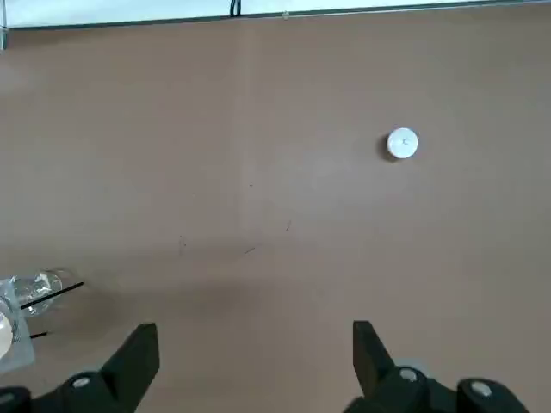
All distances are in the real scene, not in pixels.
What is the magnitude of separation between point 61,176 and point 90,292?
0.715ft

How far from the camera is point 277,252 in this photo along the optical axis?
600 mm

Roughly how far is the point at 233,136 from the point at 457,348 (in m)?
0.554

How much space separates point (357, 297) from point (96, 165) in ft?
1.732

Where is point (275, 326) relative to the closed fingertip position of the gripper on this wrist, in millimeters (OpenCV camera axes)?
(6, 159, 445)

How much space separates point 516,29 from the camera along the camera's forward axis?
591 millimetres

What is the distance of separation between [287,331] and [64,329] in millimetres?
407

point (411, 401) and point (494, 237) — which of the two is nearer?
point (411, 401)

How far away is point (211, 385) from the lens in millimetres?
603

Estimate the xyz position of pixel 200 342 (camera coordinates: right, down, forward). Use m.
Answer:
(-0.139, 0.243, 0.602)

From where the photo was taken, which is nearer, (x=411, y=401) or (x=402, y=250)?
(x=411, y=401)

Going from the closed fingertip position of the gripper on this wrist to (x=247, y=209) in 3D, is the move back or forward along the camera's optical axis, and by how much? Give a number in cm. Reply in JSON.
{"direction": "forward", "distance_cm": 44.5}

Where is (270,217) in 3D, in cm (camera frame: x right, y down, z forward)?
(-1.1, 1.6, 60.0)

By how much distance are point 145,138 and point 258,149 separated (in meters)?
0.206

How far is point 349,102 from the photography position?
59.6 cm

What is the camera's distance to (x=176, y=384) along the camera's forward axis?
23.74 inches

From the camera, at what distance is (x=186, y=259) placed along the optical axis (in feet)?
1.973

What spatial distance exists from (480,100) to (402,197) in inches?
8.84

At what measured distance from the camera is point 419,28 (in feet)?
1.950

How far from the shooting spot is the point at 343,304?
1.962 feet

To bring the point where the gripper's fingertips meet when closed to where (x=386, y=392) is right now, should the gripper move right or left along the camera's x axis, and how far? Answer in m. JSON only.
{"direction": "right", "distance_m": 0.038}

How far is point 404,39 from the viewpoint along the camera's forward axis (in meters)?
0.595

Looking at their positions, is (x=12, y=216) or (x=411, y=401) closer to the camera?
(x=411, y=401)

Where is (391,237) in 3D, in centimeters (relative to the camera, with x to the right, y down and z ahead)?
(20.5, 5.3, 59.6)

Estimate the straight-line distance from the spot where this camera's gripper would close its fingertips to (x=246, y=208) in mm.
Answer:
450
